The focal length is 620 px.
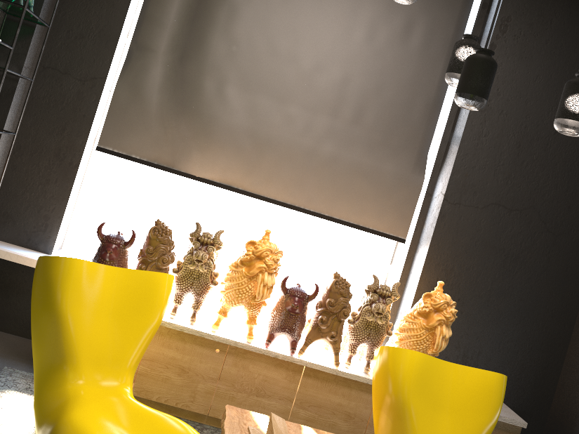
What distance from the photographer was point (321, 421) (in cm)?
374

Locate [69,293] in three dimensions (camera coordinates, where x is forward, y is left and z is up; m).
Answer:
(2.67, 0.95, -0.33)

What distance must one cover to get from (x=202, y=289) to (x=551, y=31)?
2.82 meters

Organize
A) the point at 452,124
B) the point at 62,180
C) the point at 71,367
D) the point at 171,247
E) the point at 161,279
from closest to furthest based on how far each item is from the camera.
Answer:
the point at 71,367 → the point at 161,279 → the point at 171,247 → the point at 62,180 → the point at 452,124

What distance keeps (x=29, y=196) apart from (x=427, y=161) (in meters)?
2.68

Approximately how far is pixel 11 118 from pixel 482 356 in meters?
3.38

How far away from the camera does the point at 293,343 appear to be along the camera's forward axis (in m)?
3.65

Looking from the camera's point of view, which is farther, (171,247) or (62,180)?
(62,180)

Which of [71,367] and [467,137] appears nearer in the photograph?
[71,367]

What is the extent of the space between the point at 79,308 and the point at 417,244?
7.95 ft

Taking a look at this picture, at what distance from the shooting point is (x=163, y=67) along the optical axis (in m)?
4.01

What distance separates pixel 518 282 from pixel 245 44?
2.40 m

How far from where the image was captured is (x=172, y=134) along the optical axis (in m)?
4.07

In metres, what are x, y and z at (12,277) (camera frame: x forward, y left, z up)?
(4.02, 1.80, -0.39)

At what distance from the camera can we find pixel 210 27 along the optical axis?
399 centimetres

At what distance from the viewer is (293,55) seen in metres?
4.11

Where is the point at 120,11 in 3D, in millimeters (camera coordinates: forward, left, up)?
(3931, 1112, 1346)

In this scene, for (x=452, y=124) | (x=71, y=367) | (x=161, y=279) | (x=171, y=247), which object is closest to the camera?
(x=71, y=367)

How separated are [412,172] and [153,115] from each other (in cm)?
180

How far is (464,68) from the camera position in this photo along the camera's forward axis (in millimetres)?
2367

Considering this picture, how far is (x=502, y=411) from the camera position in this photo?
12.9 ft

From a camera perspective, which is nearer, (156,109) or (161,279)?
(161,279)

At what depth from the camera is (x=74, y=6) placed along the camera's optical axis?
12.8ft
